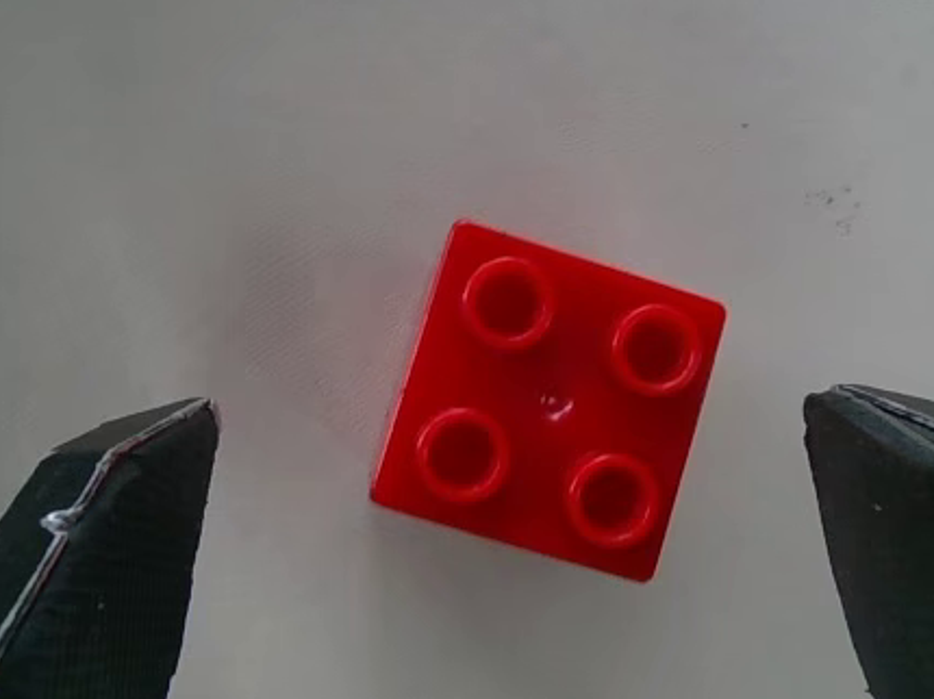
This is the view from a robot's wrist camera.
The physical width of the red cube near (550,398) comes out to 1.3 in.
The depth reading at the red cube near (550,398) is 3.9 in.
